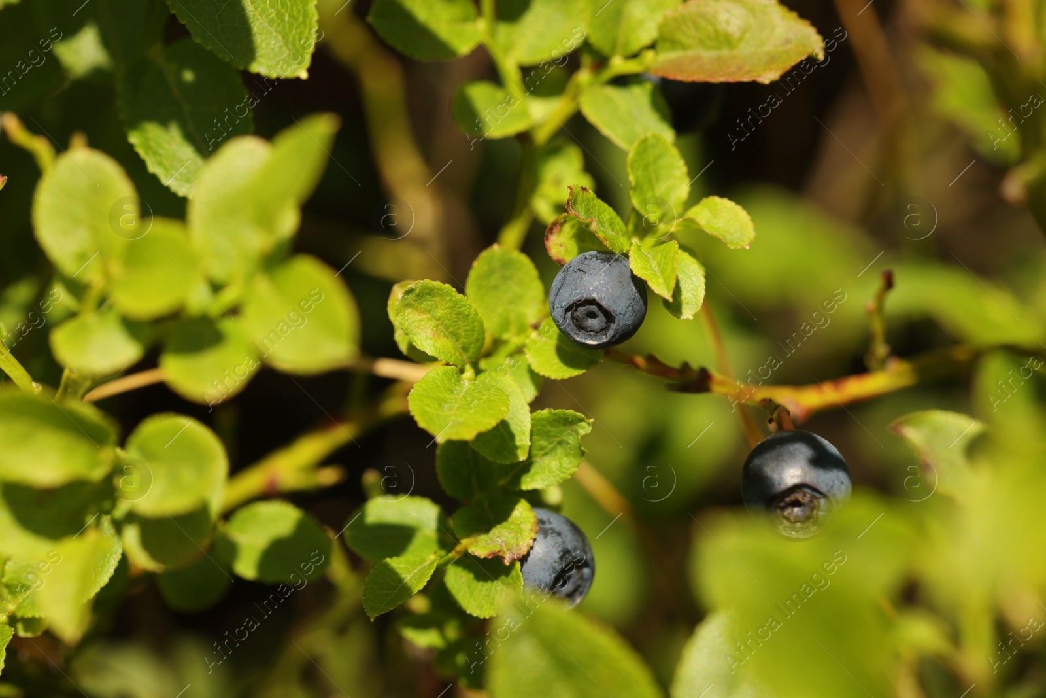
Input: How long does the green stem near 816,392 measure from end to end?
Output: The true length of the green stem near 816,392, not its pixel size, is 3.2 centimetres.
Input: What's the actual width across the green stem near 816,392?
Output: Side to side, the width of the green stem near 816,392 is about 0.2 centimetres.
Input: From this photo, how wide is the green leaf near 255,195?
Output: A grasp on the green leaf near 255,195 requires a jaw opening of about 0.8 centimetres.
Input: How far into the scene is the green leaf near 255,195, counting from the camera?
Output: Looking through the camera, the green leaf near 255,195 is about 8.3 centimetres away.
